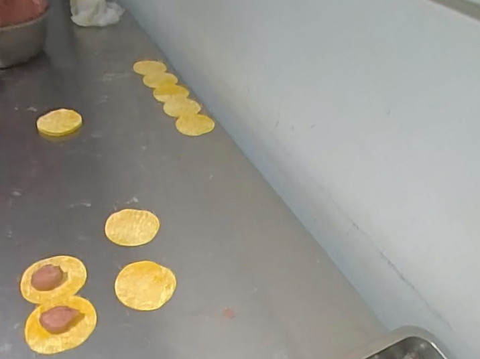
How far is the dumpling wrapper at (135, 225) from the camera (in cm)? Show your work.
Edge pixels: (104, 226), (160, 226)
Actual size ≈ 9.3 cm
Size in the image = 160 - 104 = 56 px
Focal length ≈ 410 px
Distance from the camera = focal length × actual size / size in the image = 410 × 9.3 / 56 = 68.1 cm
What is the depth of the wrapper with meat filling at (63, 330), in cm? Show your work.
Edge pixels: (24, 325), (96, 324)
Actual size ≈ 9.4 cm
Size in the image = √((96 - 24)² + (325 - 324)²) = 72 px
Distance from the camera = focal length × actual size / size in the image = 410 × 9.4 / 72 = 53.5 cm
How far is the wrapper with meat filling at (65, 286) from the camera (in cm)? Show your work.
Edge pixels: (19, 287), (86, 269)
Actual size ≈ 9.9 cm
Size in the image = √((86 - 19)² + (287 - 269)²) = 69 px
Distance from the camera = focal length × actual size / size in the image = 410 × 9.9 / 69 = 58.8 cm
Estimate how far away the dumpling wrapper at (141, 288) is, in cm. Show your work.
Edge pixels: (114, 285), (176, 285)
Actual size ≈ 9.1 cm
Size in the image = 176 - 114 = 62 px
Distance from the camera = focal length × actual size / size in the image = 410 × 9.1 / 62 = 60.2 cm
